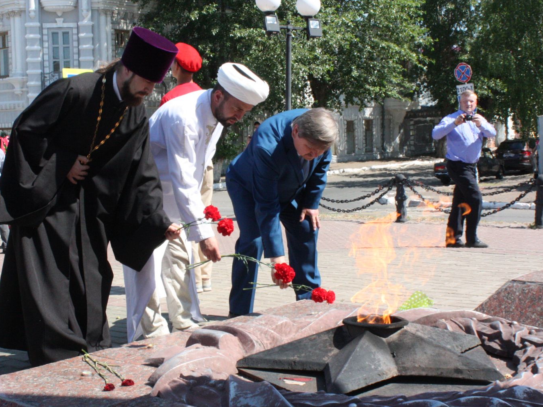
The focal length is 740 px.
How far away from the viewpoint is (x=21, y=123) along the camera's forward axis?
4.04 m

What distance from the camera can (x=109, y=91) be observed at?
4253mm

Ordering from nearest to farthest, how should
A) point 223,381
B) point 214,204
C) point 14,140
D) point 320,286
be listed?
point 223,381 → point 14,140 → point 320,286 → point 214,204

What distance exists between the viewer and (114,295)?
24.4ft

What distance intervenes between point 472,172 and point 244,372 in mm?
6608

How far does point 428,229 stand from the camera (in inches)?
490

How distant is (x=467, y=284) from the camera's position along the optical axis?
729cm

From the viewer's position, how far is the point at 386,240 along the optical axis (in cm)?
435

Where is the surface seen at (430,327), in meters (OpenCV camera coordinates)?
(0.83, 0.65, 3.92)

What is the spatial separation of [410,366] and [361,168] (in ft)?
112

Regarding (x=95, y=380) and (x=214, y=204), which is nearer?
(x=95, y=380)

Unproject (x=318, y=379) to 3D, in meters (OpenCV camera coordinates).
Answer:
(0.23, 0.86, 3.66)

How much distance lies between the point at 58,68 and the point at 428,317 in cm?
2924

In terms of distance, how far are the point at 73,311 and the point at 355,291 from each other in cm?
357

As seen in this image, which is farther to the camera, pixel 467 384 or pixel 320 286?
pixel 320 286

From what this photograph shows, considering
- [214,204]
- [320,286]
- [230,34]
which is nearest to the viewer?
[320,286]

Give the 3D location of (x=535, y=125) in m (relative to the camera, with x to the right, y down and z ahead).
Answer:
(11.07, -3.28, 31.64)

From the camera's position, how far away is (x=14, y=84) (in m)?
31.2

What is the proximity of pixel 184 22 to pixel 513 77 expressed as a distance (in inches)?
504

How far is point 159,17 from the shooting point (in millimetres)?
29754

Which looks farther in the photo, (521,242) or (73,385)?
(521,242)

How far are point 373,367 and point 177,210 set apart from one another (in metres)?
2.23

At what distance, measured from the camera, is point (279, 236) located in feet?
17.0
